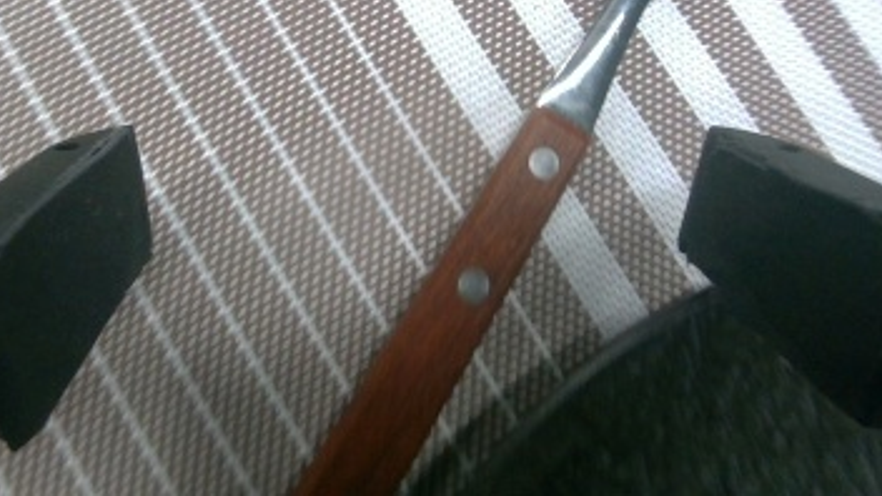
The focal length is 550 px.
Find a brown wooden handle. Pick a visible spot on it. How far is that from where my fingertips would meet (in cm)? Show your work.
Where the fingertips would meet: at (405, 172), depth ≈ 10.8 cm
Brown wooden handle: at (372, 447), depth ≈ 8.3 cm
Forward = object depth - fingertip depth = 8.3 - 10.8 = -2.5 cm
Right of the fingertips ≈ -0.6 cm
Down from the fingertips ≈ 4.3 cm
Total distance = √(forward² + right² + down²) = √((-2.5)² + (-0.6)² + 4.3²) = 5.0 cm
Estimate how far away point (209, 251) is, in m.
0.106
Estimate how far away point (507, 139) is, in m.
0.113
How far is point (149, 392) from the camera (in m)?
0.102
